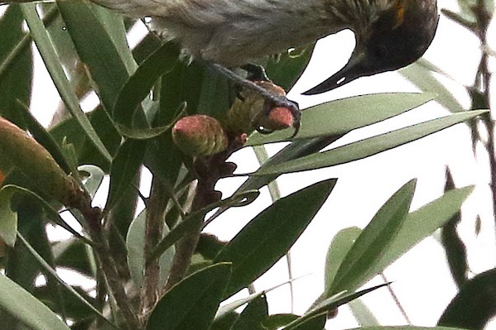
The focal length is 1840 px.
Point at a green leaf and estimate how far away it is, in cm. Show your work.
Position in the image: (367, 145)
Edge pixels: (255, 173), (482, 112)
Size in the image = sqrt((482 - 255)^2 + (173 - 112)^2) = 235 px
True size: about 5.8 cm
Depth = focal length * true size / size in the image = 1840 * 5.8 / 235 = 45.4 cm
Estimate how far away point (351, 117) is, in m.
0.475
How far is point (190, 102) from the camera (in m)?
0.482
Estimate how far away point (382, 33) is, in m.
0.618
